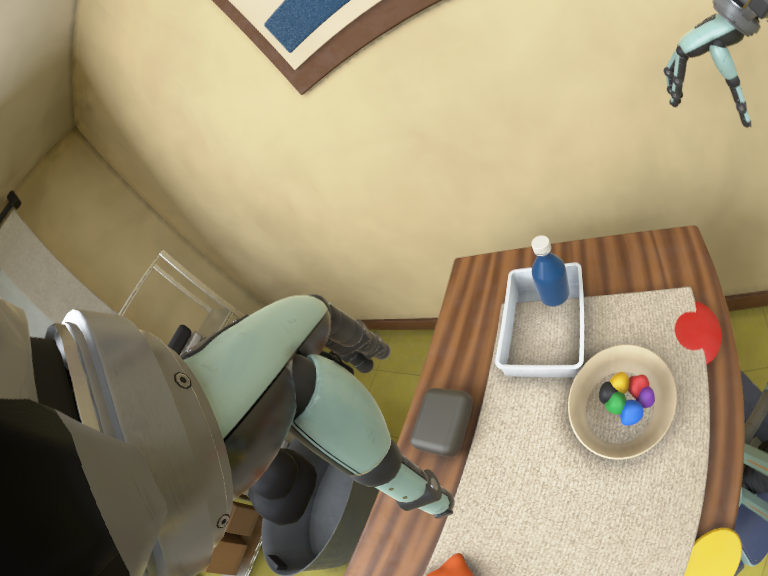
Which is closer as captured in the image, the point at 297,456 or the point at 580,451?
the point at 580,451

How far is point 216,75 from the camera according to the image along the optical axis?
69.0 cm

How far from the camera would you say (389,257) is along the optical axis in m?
1.244

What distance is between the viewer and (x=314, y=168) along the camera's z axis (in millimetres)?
955

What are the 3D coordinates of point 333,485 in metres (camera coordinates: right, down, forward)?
(-0.271, 1.061, 1.305)

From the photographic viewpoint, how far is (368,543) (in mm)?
397

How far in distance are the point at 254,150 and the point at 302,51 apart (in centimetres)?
48.8

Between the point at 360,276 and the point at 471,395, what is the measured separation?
1.031 meters

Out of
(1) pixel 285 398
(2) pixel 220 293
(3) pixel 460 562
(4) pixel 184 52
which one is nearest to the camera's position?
(1) pixel 285 398

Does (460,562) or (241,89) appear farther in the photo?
(241,89)

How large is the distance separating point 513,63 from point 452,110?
204 millimetres

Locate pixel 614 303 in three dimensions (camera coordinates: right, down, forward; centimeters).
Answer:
(41.0, 2.8, 40.6)

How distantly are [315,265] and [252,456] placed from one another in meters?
1.514

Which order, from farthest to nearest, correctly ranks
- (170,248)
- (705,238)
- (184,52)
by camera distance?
(170,248) > (184,52) > (705,238)

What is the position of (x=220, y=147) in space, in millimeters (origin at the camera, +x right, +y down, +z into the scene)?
(-681, -585, 987)

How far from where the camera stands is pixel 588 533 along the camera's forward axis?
0.732ft

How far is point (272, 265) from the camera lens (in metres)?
1.711

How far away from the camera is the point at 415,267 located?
4.063 ft

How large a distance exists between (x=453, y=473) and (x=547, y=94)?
2.653ft

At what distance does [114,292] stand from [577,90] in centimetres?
258.2

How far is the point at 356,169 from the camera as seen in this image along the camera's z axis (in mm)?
903

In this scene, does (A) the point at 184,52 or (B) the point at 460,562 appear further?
(A) the point at 184,52

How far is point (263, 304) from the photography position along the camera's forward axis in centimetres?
240.4
